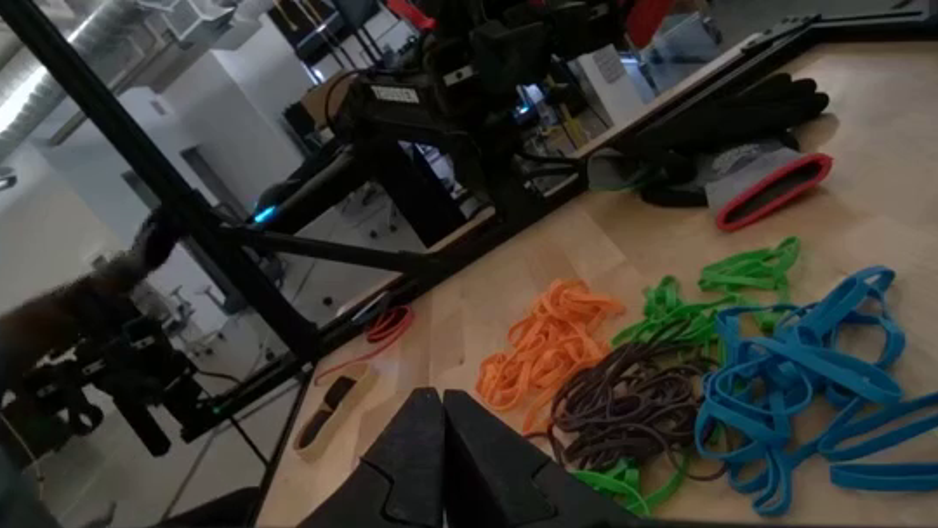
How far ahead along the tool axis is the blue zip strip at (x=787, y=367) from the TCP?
0.15m
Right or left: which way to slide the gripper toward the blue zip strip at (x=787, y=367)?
right
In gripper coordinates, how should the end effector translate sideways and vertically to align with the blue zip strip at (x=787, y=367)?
right by 0.19m, down by 0.07m
